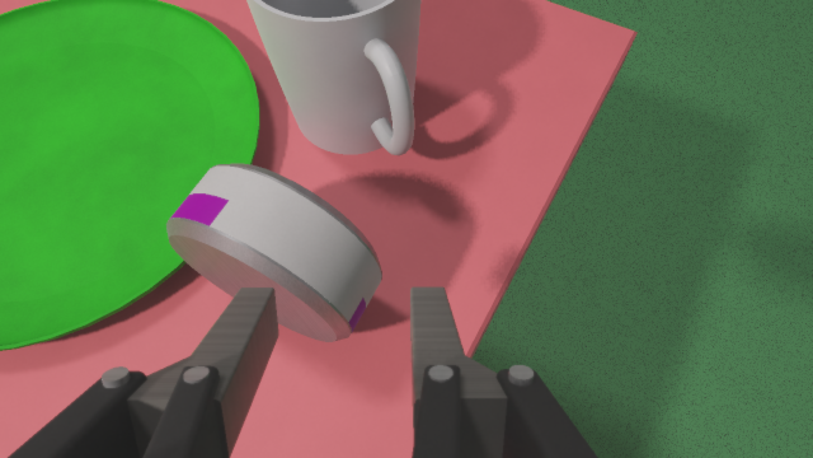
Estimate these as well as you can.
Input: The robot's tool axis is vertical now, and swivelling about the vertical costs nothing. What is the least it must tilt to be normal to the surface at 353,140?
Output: 86 deg
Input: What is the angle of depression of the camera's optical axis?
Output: 62 deg
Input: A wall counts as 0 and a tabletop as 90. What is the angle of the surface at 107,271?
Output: 87 deg
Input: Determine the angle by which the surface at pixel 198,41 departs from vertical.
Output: 70 deg
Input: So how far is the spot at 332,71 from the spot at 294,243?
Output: 0.092 m
